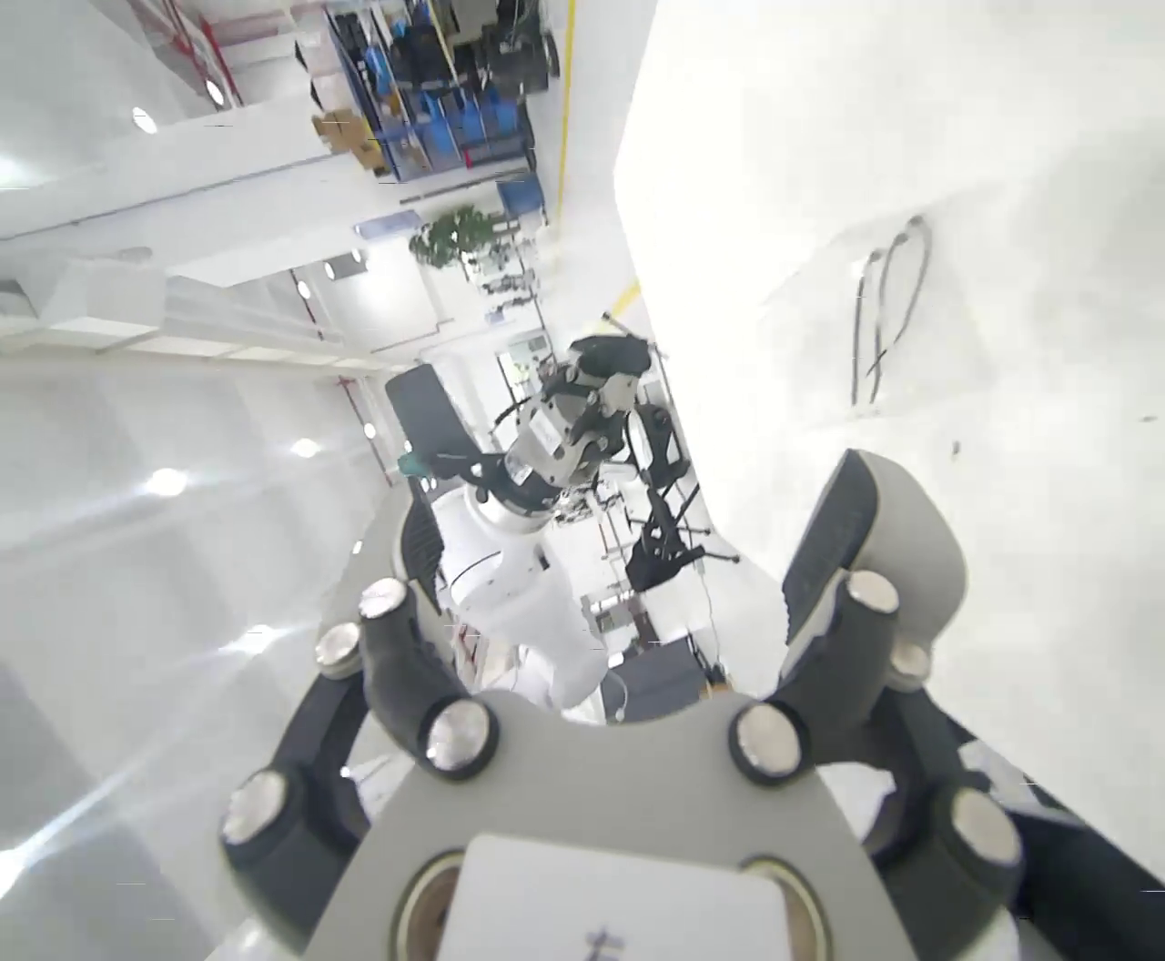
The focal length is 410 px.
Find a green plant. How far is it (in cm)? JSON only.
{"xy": [455, 231], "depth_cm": 515.2}
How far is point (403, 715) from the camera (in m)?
0.063
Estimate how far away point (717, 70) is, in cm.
29.9
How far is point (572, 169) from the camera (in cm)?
348.1
